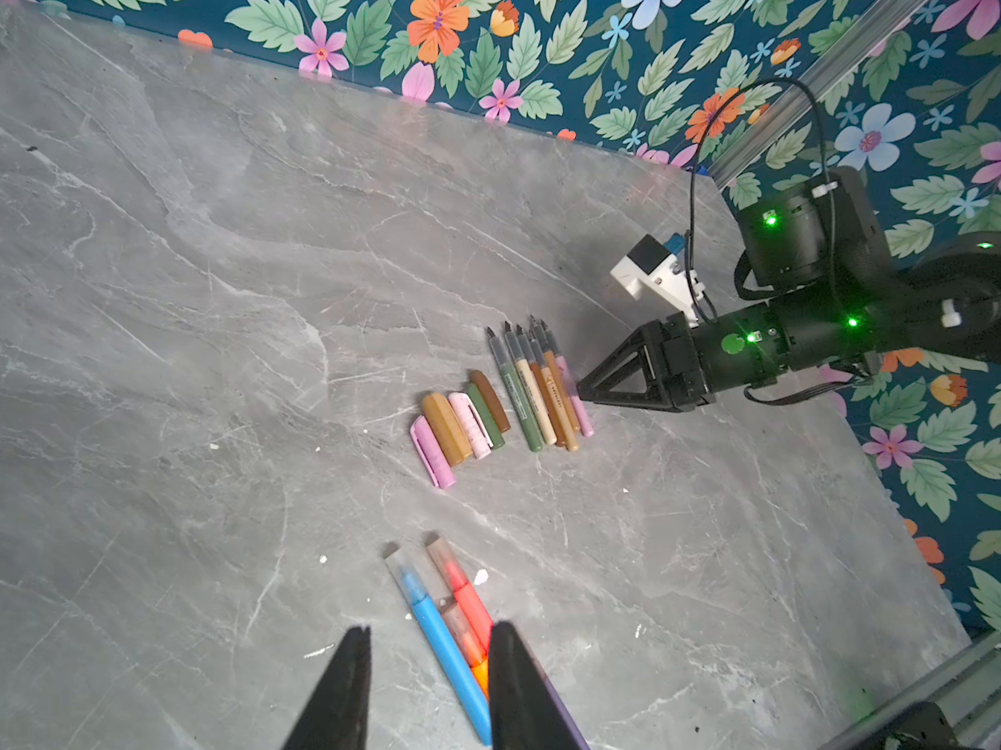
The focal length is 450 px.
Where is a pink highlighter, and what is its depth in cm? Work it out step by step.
Location: (421, 434)
Endpoints: (414, 421), (448, 487)
Size in pixels = sqrt((448 - 414)^2 + (487 - 421)^2) = 74 px
Real size: about 5.7 cm
Distance from the camera = focal length * real size / size in pixels = 450 * 5.7 / 74 = 34.7 cm
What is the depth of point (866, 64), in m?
0.653
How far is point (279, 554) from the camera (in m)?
0.301
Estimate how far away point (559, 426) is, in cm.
42.3
